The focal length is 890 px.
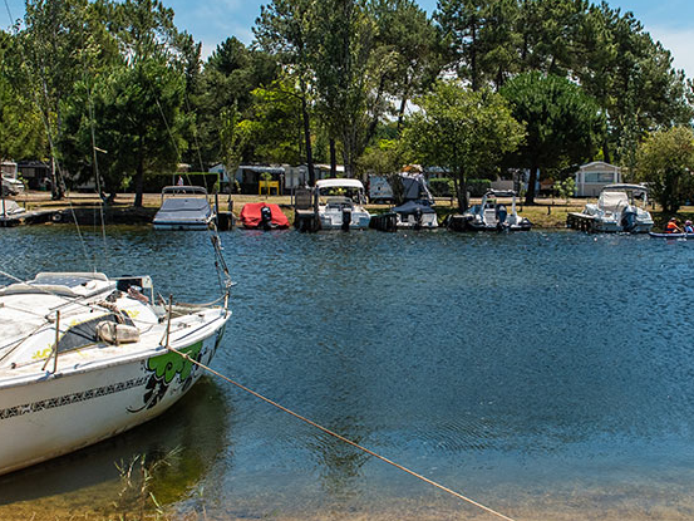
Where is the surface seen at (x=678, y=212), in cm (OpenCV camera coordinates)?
(2873, -414, 7492)

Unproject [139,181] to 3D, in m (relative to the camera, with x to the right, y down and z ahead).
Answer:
(-16.75, -6.44, 73.90)

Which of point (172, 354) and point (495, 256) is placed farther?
point (495, 256)

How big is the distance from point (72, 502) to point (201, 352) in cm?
519

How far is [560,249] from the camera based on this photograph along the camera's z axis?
179ft

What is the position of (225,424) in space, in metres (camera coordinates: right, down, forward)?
(-2.29, 3.13, 17.15)

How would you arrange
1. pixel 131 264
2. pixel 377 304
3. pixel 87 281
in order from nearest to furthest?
1. pixel 87 281
2. pixel 377 304
3. pixel 131 264

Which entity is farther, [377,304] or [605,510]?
[377,304]

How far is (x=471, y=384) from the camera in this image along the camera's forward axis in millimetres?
20196

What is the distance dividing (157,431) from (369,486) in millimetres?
4684

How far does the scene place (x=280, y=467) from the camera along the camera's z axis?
14731 millimetres

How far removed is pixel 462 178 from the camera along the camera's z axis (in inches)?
3029

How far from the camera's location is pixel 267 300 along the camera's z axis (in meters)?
32.3

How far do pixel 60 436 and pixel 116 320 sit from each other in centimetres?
243

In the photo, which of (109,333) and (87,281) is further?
(87,281)

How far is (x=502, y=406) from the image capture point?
723 inches

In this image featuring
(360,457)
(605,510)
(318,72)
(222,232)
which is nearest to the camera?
(605,510)

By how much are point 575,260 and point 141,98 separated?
37324 millimetres

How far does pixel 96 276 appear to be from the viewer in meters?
18.5

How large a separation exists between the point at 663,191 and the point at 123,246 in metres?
44.9

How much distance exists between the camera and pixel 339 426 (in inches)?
672

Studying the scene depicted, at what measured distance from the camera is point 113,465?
14616 mm

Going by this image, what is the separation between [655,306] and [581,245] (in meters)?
25.9
